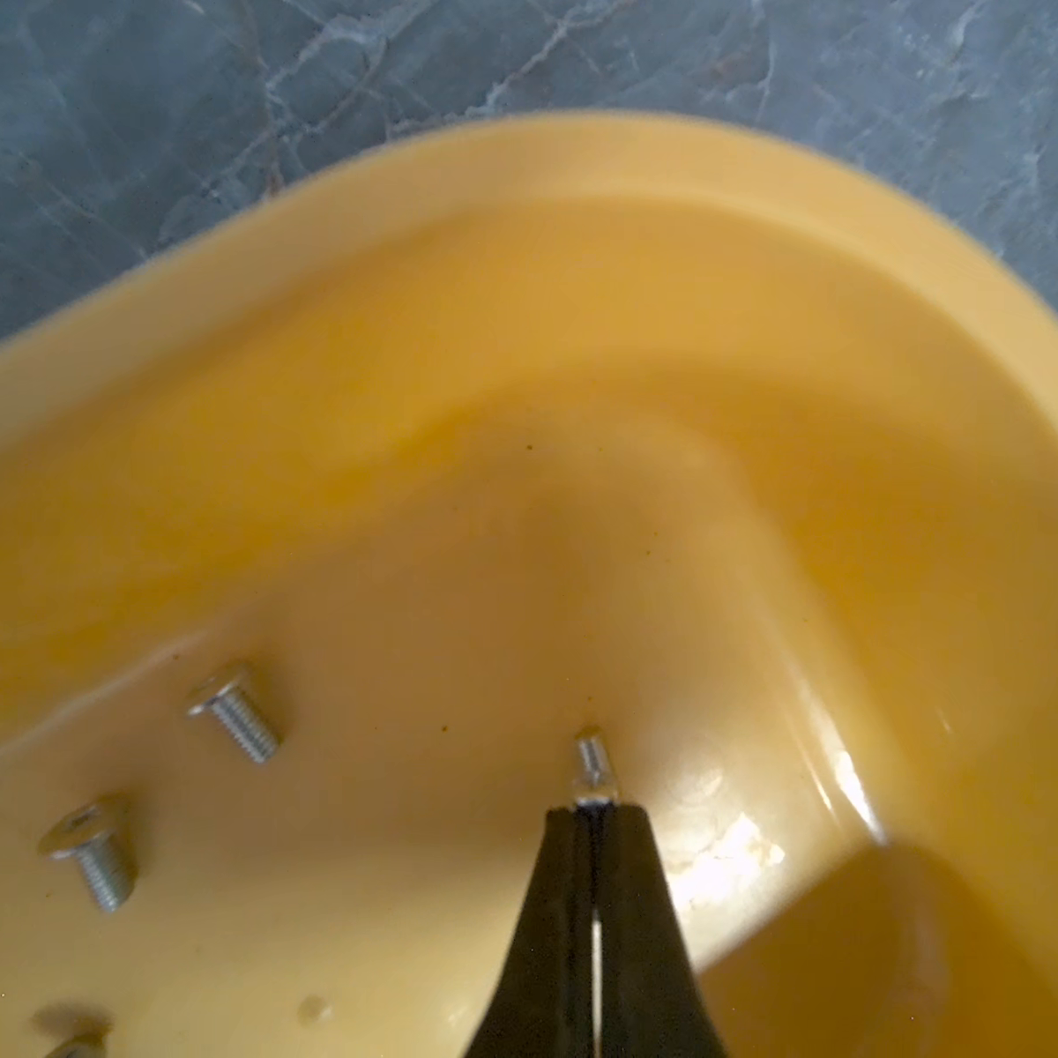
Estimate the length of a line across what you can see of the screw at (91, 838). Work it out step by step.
Physical size ≈ 1.5 cm
Edge pixels: (66, 815), (134, 877)
Apparent size = √((134 - 66)² + (877 - 815)²) = 92 px
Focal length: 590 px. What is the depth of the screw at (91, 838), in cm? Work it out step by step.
Depth = focal length × physical size / apparent size = 590 × 1.5 / 92 = 9.6 cm
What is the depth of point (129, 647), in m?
0.100
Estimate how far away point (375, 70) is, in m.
0.104
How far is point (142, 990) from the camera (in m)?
0.103
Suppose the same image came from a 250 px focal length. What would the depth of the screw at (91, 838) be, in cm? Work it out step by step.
Depth = focal length × physical size / apparent size = 250 × 1.5 / 92 = 4.1 cm
